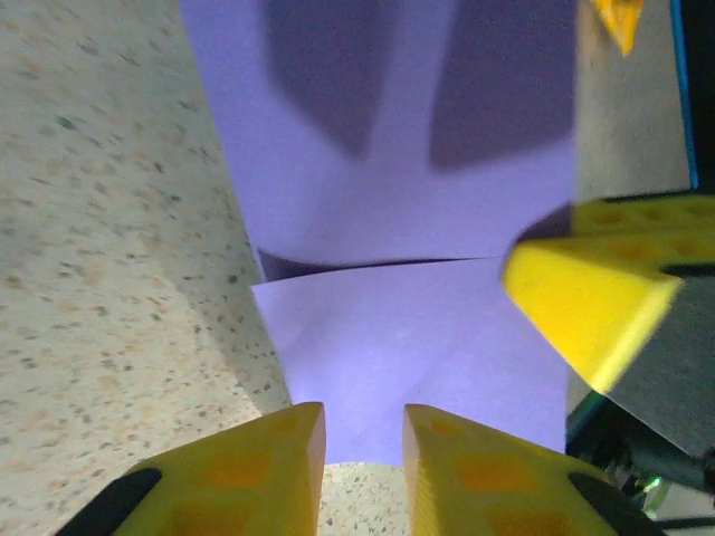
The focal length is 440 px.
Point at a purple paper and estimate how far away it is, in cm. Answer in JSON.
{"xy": [393, 128], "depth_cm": 11.1}
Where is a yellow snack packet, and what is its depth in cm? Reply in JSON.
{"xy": [627, 22], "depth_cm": 33.4}
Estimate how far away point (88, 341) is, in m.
0.14
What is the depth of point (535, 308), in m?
0.12
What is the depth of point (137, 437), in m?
0.15
